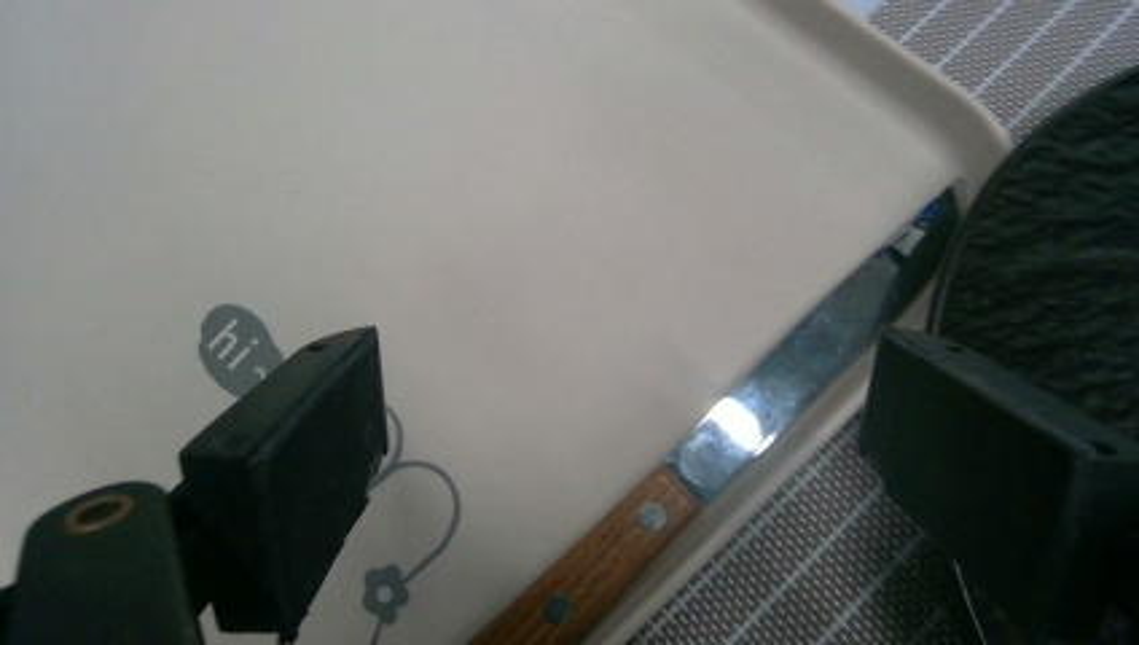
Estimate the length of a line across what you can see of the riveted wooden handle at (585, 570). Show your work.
Real size ≈ 1.4 cm
Edges: (567, 551), (613, 600)
Apparent size = √((613 − 567)² + (600 − 551)²) = 67 px
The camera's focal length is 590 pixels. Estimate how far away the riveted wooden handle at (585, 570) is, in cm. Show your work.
Depth = focal length × real size / apparent size = 590 × 1.4 / 67 = 12.3 cm
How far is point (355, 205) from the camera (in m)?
0.167
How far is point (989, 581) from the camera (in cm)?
7.2
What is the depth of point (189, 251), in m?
0.167
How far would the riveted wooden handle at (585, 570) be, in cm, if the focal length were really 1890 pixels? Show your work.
Depth = focal length × real size / apparent size = 1890 × 1.4 / 67 = 39.5 cm
